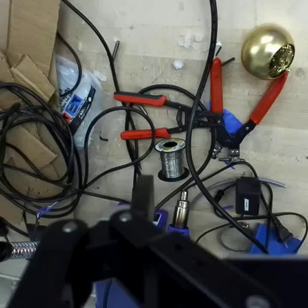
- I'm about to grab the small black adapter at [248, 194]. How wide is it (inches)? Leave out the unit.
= 1.6
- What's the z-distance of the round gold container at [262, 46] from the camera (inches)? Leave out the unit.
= 14.9
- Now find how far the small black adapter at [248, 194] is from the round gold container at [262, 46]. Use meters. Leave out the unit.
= 0.222
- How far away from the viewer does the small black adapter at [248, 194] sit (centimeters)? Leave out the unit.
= 48.9
